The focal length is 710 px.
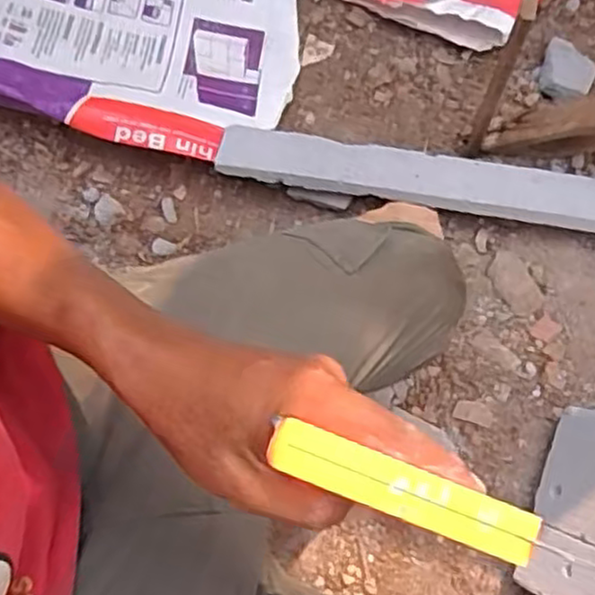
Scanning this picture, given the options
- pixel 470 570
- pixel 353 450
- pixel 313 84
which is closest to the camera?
pixel 353 450

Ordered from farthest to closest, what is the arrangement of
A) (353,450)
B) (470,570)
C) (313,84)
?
(313,84) > (470,570) > (353,450)

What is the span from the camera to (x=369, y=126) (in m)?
0.92

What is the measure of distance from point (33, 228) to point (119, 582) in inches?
9.40

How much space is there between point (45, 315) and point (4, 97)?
60.2cm

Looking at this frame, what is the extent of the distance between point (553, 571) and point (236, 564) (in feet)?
1.14

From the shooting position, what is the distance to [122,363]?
338 mm

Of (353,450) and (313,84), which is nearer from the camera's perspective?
(353,450)

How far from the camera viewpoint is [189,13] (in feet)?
3.06

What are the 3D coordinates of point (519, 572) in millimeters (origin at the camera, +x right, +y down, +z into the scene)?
(231, 284, 710)

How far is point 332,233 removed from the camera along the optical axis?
62.3 cm

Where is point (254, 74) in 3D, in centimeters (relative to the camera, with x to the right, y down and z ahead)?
(-5.2, -28.6, 91.6)

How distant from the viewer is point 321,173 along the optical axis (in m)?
0.82

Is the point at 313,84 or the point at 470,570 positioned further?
the point at 313,84

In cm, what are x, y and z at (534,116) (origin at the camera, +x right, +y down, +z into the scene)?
(29.1, -22.1, 85.0)

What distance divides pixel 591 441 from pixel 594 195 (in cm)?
29.3

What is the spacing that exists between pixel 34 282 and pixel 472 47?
2.404ft

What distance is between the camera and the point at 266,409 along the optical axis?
11.76 inches

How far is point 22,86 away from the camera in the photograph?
0.86 m

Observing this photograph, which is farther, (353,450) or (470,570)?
(470,570)

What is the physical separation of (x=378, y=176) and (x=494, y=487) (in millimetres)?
381

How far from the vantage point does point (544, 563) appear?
680 mm

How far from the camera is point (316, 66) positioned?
0.94 m
